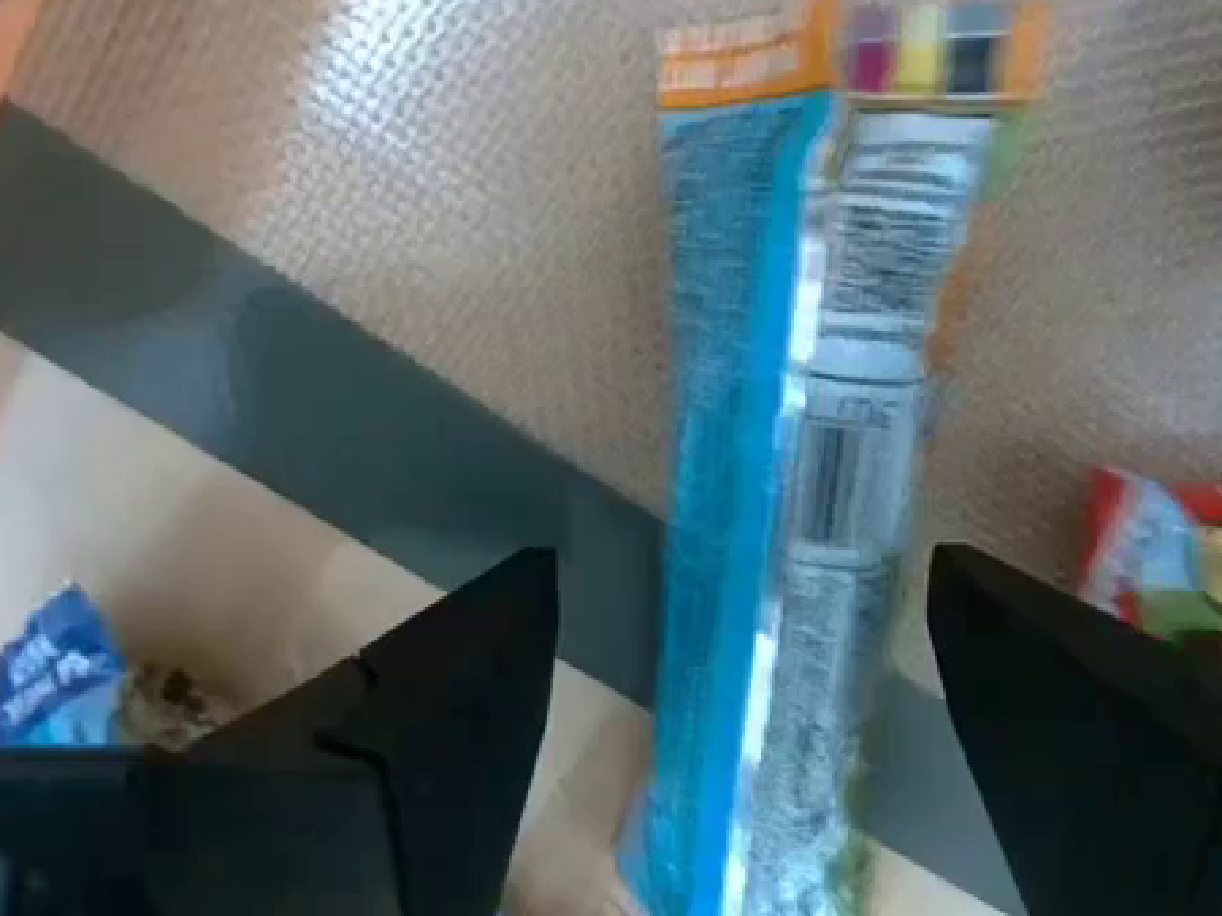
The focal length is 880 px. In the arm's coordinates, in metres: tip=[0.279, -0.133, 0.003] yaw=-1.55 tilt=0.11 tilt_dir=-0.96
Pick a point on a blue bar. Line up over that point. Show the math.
Blue bar: pixel (800, 456)
Spot straight below the gripper: (751, 590)
Offset right in the image: about 0.003 m
Offset up in the image: about 0.020 m
Image right, in the arm's axes = (cos(yaw), sin(yaw)) = (cos(-1.55), sin(-1.55)) = (0.021, -1.000)
Image up, in the arm's axes = (-sin(yaw), cos(yaw)) = (1.000, 0.021)
Move = offset right * image right + offset up * image up = 0.003 * (0.021, -1.000) + 0.020 * (1.000, 0.021) = (0.020, -0.003) m
Goal = tip + move = (0.279, -0.133) + (0.020, -0.003) = (0.299, -0.136) m
Length of the move = sqrt(0.020^2 + (-0.003)^2) = 0.02022 m
Lined up before moving (within 0.02 m)? 0.02022 >= 0.02, so no
